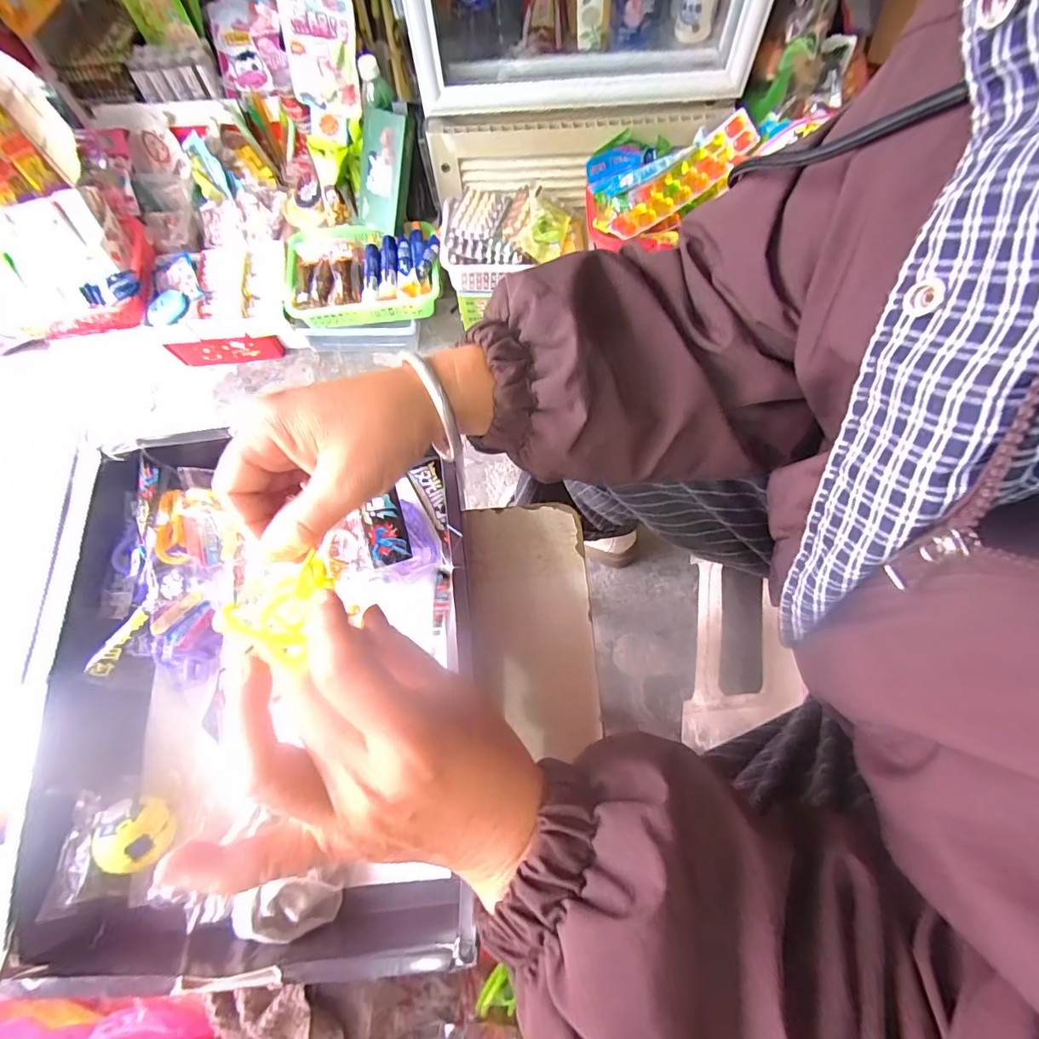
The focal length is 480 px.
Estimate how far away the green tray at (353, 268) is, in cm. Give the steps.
Endpoints: (284, 278), (442, 273)
Physical span: about 29.5 cm
Span in pixels = sqrt((442 - 284)^2 + (278 - 273)^2) = 158 px
Distance from the camera = focal length * physical span / span in pixels = 480 * 29.5 / 158 = 89.6 cm
